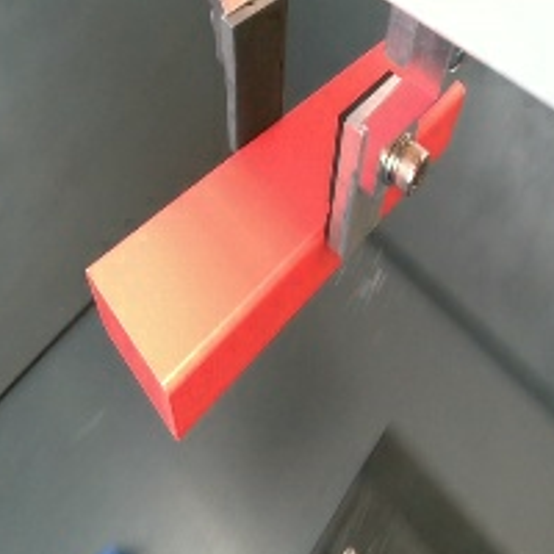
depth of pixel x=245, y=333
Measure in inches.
5.2 inches, roughly.
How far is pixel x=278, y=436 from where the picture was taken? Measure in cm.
Roughly 36.0 centimeters.
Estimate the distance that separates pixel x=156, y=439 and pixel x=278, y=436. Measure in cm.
Roughly 10.0 centimeters.
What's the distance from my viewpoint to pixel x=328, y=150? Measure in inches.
Approximately 6.4 inches.
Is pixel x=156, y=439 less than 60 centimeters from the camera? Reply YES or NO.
YES
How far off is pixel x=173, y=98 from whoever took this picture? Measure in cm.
Estimated at 41.3 centimeters.
